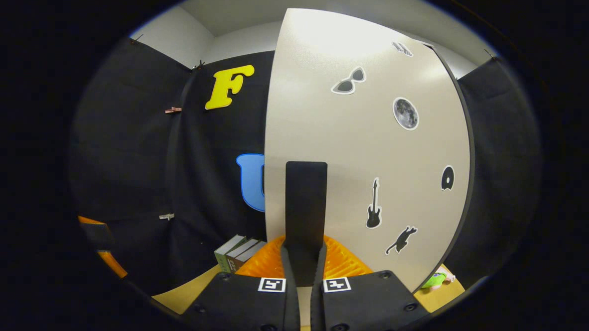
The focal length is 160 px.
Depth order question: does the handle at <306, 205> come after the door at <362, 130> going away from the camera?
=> No
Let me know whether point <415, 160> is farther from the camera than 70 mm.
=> Yes
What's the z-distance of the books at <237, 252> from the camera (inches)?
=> Its depth is about 9.4 in.
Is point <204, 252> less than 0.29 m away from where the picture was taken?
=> No
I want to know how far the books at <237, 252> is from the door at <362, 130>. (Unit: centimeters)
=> ~30.1 cm
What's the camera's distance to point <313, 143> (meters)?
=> Somewhere near 0.164 m.
